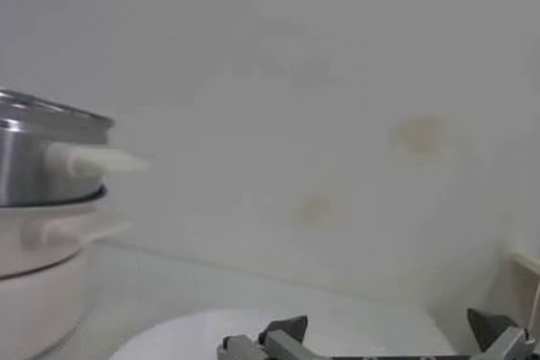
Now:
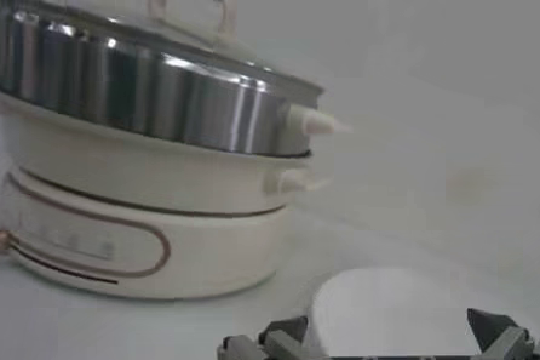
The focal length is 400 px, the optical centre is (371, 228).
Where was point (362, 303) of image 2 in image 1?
[182, 355]
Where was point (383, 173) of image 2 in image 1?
[223, 204]
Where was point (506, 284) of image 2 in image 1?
[357, 305]
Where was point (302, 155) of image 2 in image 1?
[89, 198]
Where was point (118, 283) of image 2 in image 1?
out of view
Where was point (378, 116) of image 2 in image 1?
[213, 144]
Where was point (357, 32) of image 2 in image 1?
[183, 55]
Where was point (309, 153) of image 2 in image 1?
[102, 193]
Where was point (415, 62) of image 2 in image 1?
[249, 88]
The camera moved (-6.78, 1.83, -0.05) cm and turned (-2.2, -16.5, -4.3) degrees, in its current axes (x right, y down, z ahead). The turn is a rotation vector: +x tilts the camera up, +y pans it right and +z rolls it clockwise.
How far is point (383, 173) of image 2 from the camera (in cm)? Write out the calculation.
In image 1: (223, 204)
Lens distortion: small
With the camera's turn undone = (223, 204) rotated by (2.2, 16.5, 4.3) degrees = (347, 184)
Parallax in x = 347 − 383 = -36 px
Pixels from centre = 347 − 371 = -24 px
Depth = (focal length × move right − pixels from centre × move ahead) / parallax = (400 × (-6.78) − (-24) × (-0.05)) / (-36) = (-2712 − 1.2) / (-36) = -2713.2 / (-36) = 75.4 cm
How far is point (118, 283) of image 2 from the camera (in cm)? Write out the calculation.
In image 1: out of view, so can't triangulate
Depth by eye ≈ 34.2 cm
